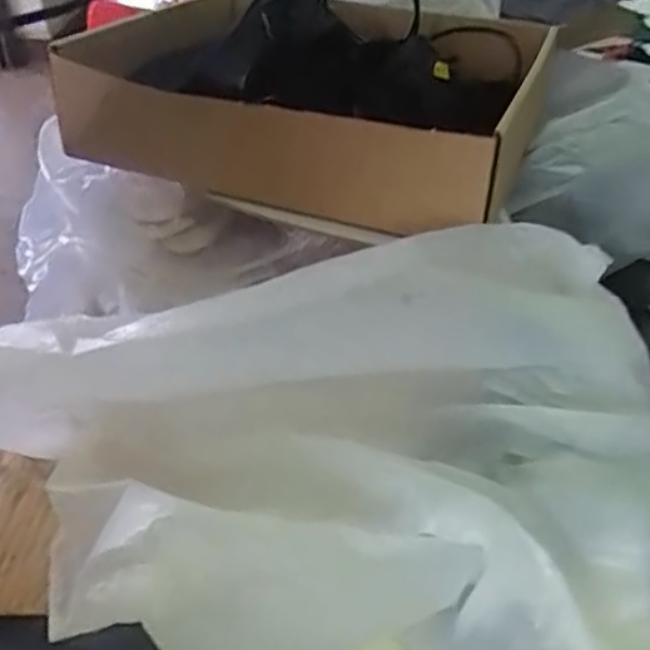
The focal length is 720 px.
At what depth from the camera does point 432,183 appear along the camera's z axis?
44.1cm

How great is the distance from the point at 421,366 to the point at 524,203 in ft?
0.74

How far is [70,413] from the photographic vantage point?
42.9cm

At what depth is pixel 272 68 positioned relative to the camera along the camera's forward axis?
639mm

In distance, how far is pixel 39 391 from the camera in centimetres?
38.0

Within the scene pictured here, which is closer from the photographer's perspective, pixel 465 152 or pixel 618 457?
pixel 618 457

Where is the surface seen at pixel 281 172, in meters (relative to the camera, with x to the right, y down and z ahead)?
(-0.029, -0.103, 0.485)

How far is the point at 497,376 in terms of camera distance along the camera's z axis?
0.40 m

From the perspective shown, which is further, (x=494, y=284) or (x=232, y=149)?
(x=232, y=149)

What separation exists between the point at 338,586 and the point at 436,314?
5.93 inches

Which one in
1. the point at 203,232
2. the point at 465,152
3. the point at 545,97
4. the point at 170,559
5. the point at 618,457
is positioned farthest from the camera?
the point at 545,97

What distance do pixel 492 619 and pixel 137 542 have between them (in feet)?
0.53

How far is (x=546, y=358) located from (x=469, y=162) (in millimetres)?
124

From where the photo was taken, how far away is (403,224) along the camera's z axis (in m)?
0.47

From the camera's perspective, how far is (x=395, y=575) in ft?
1.05

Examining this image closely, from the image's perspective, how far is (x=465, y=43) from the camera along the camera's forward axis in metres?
0.66

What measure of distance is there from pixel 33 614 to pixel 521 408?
26.8cm

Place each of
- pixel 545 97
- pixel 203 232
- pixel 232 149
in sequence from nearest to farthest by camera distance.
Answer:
pixel 232 149
pixel 203 232
pixel 545 97

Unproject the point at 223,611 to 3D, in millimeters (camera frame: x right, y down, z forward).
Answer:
(-41, 118, 309)

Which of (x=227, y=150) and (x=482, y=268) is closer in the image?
(x=482, y=268)

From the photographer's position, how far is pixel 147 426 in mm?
392

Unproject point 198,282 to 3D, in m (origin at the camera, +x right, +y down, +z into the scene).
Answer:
(-0.093, -0.032, 0.539)

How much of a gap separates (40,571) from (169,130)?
0.28 meters
